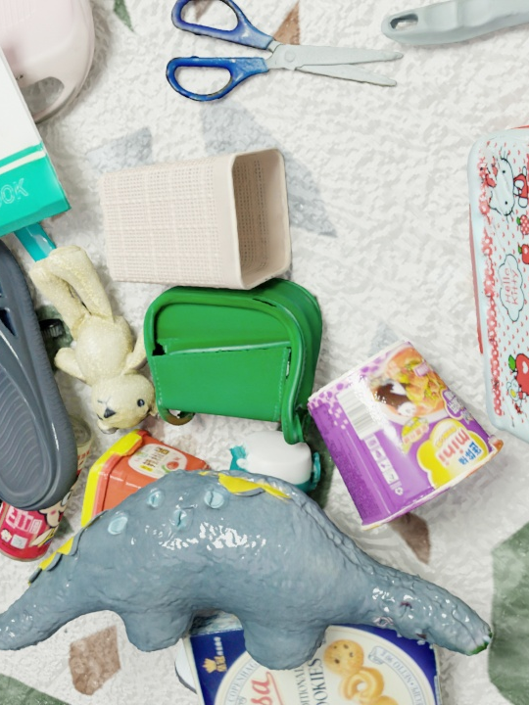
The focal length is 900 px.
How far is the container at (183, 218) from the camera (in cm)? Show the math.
Endpoints: (101, 216), (289, 216)
Actual size ≈ 13.4 cm
Size in the image = 289 - 101 = 188 px
Distance = focal length * actual size / size in the image = 900 * 13.4 / 188 = 64.1 cm
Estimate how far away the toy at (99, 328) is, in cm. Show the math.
Endpoints: (37, 261), (142, 421)
Actual size ≈ 15.2 cm
Size in the image = sqrt((142 - 37)^2 + (421 - 261)^2) = 191 px
Distance = focal length * actual size / size in the image = 900 * 15.2 / 191 = 71.6 cm
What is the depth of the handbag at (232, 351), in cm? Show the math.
Endpoints: (144, 344), (320, 344)
Actual size ≈ 13.2 cm
Size in the image = 320 - 144 = 176 px
Distance = focal length * actual size / size in the image = 900 * 13.2 / 176 = 67.5 cm
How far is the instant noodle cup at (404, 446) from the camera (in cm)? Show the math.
Endpoints: (361, 522), (500, 439)
Actual size ≈ 11.2 cm
Size in the image = sqrt((500 - 361)^2 + (522 - 439)^2) = 162 px
Distance = focal length * actual size / size in the image = 900 * 11.2 / 162 = 62.2 cm
